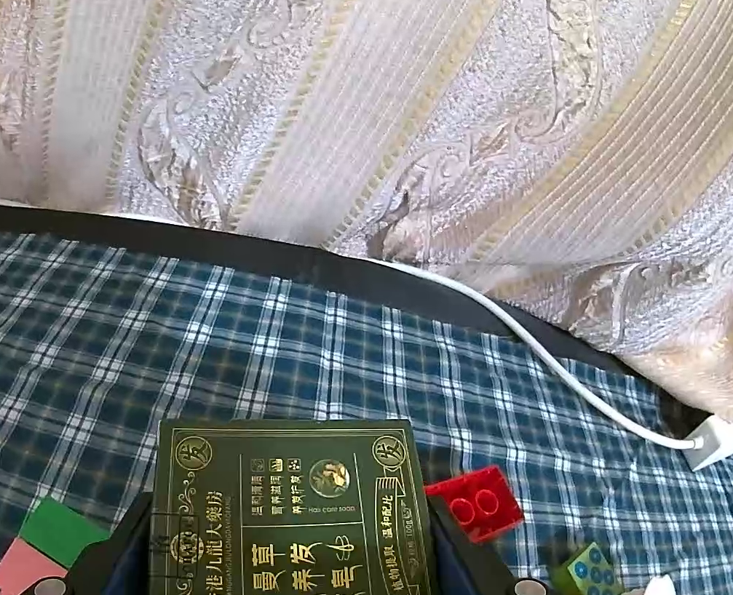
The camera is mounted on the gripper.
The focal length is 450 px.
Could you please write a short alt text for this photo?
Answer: A gripper holds a printed box above a plaid cloth scattered with colourful blocks, with patterned fabric behind.
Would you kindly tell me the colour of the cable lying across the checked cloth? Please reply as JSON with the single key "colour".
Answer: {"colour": "white"}
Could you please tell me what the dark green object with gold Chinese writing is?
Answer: It is a box of hair care soap, held by the gripper.
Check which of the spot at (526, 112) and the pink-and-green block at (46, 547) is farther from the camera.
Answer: The more distant is the spot at (526, 112).
